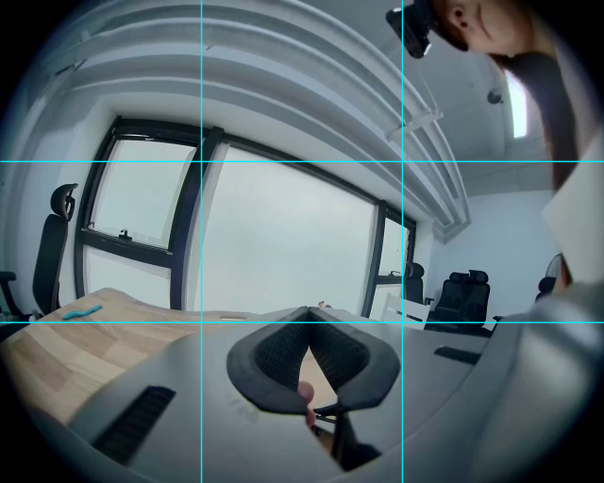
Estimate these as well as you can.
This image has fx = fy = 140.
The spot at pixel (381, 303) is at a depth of 150.4 cm.
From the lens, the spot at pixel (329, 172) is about 113.5 cm away.
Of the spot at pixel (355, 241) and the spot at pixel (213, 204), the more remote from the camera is the spot at pixel (355, 241).
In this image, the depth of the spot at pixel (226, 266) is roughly 88.0 cm.
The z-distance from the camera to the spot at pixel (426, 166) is 92.3 cm.
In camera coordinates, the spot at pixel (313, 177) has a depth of 114.1 cm.
